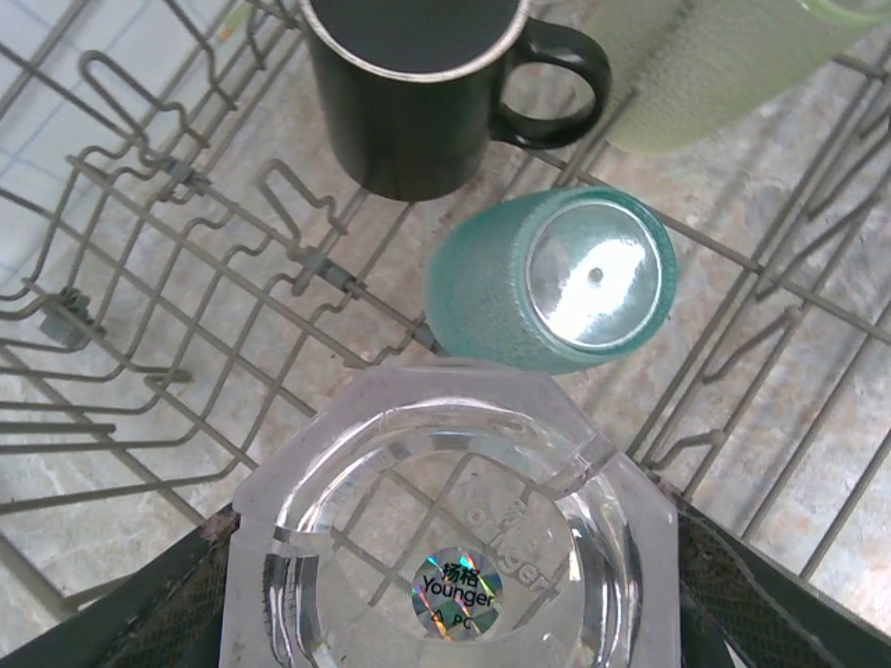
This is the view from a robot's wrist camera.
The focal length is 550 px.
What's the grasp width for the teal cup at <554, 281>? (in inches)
Approximately 2.3 inches
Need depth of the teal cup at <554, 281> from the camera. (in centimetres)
Approximately 16.5 centimetres
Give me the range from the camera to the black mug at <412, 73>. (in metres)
Approximately 0.173 metres
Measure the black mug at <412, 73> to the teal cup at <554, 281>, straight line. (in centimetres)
Approximately 8.1 centimetres
